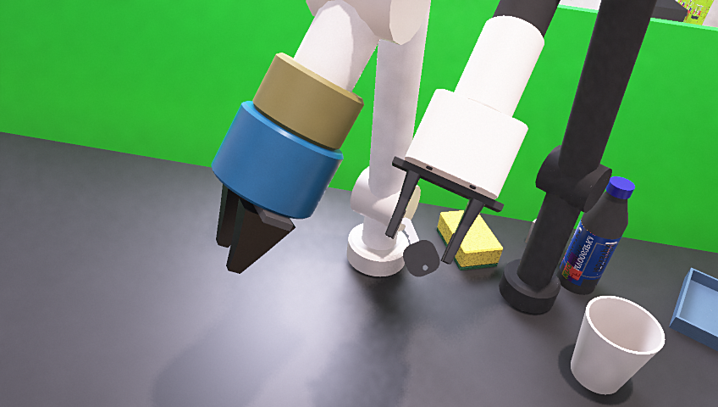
The distance between the lens and the key at 419,253 is 399 mm.
In camera coordinates, the spot at 363,15 has a depth of 354 mm.
Of the sponge at 474,243 and the cup at 606,358, nearest the camera position is the cup.
Of the bottle at 596,238 and the spot at 466,44, nearest the camera position is the bottle at 596,238.
Measured from the camera, the farther of the spot at 248,229 and the spot at 456,202 is the spot at 456,202.
The sponge at 474,243 and the cup at 606,358 are 229 mm apart.
